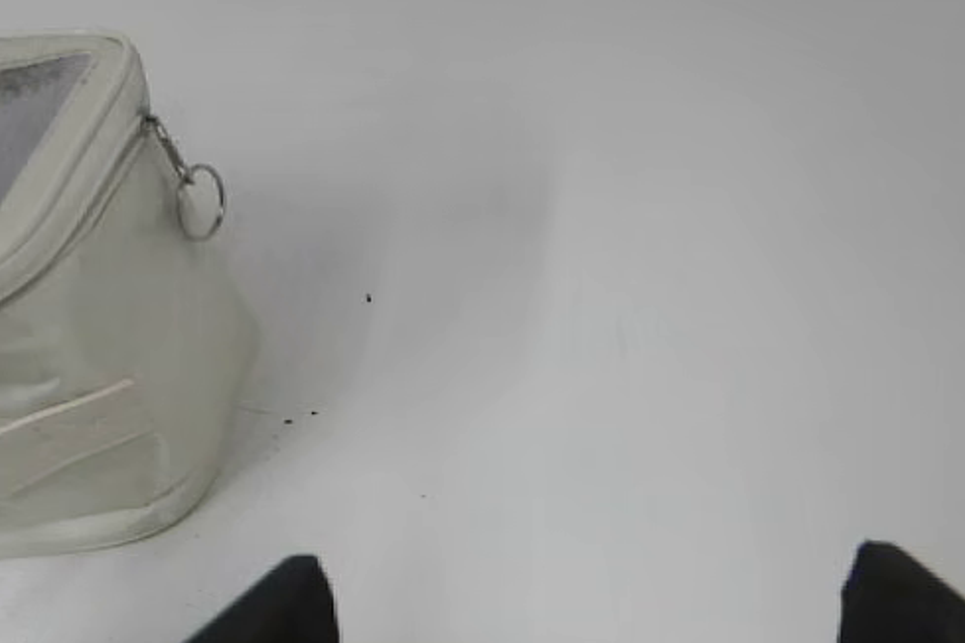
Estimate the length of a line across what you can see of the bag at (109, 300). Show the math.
Actual size ≈ 19.2 cm
Endpoints: (109, 34), (109, 547)
Size in pixels = 547 - 34 = 513 px
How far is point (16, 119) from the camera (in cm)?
32.4
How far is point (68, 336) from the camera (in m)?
0.310
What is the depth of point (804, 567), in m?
0.359
